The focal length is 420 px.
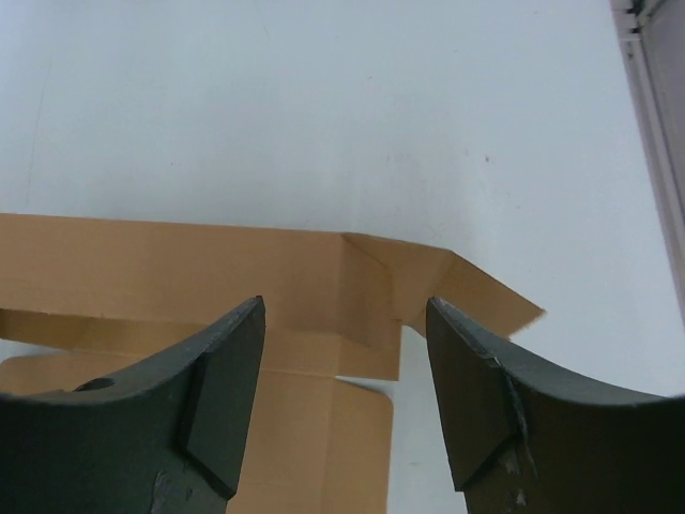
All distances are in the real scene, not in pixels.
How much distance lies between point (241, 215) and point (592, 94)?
0.422 metres

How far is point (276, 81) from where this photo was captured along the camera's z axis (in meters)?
0.493

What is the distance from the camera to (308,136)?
1.546 ft

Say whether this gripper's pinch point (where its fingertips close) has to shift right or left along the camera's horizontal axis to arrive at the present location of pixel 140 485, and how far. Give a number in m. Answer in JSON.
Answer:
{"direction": "left", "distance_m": 0.031}

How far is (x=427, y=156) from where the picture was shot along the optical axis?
46.2cm

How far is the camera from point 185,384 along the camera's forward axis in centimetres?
7.9

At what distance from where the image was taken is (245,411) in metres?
0.122

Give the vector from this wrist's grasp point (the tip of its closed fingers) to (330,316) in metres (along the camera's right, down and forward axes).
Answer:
(-0.006, 0.016, 0.078)

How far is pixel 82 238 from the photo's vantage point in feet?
0.836

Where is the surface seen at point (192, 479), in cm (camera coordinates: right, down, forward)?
(-3.0, 4.4, 8.3)

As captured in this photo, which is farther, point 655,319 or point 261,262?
point 655,319

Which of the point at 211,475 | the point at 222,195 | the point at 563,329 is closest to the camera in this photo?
the point at 211,475

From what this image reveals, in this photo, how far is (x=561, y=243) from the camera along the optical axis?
431 mm

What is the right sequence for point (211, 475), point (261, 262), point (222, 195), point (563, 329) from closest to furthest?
point (211, 475), point (261, 262), point (563, 329), point (222, 195)

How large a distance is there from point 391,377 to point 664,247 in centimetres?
31.4

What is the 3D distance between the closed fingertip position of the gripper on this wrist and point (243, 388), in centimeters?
4.5

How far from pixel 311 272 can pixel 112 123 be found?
38.2cm

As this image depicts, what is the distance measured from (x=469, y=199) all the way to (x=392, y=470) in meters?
0.277

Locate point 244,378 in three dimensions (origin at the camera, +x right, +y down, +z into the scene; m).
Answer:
(-0.028, 0.036, 0.121)

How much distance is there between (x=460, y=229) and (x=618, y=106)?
0.244m

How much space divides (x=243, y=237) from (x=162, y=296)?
5.7 centimetres

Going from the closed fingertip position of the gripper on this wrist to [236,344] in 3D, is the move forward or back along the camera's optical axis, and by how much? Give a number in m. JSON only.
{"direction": "back", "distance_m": 0.038}

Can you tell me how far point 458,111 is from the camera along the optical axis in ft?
1.565

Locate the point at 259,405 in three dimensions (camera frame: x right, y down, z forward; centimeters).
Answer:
(-7.6, 13.8, 38.6)

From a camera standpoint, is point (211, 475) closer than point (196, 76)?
Yes

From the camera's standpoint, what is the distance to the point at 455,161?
0.460 meters

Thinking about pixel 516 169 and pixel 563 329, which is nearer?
pixel 563 329
